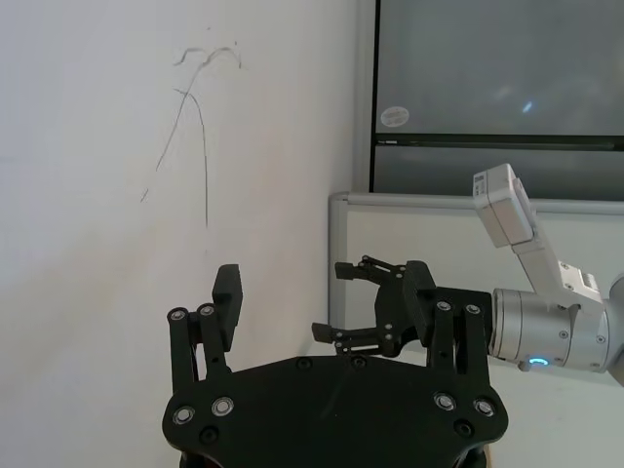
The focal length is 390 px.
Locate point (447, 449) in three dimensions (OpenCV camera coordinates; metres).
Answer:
(0.033, 0.052, 0.092)

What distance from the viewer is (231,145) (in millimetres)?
391

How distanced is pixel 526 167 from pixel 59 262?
53.30 inches

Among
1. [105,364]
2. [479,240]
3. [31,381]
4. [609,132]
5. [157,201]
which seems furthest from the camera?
[609,132]

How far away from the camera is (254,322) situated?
517 millimetres

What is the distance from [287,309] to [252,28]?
45.4 cm

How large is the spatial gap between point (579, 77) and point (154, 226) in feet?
4.46

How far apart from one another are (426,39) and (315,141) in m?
0.68

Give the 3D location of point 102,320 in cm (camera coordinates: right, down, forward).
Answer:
(-12.8, 5.2, 23.4)

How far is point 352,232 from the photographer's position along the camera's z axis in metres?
1.08

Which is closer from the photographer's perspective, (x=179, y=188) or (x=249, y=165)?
(x=179, y=188)

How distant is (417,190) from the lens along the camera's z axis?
132.2cm

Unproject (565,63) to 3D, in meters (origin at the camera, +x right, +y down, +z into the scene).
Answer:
(0.771, -0.518, 1.149)

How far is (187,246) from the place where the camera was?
326 millimetres

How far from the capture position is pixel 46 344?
19.6 cm

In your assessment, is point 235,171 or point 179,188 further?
point 235,171

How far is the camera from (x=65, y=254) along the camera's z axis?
8.05 inches

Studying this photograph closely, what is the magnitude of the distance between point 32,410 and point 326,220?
86.8 cm

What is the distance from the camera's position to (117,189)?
238 mm

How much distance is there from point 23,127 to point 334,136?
87.5cm

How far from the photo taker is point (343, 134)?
3.758 feet

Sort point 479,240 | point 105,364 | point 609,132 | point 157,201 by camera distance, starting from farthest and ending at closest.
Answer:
point 609,132
point 479,240
point 157,201
point 105,364
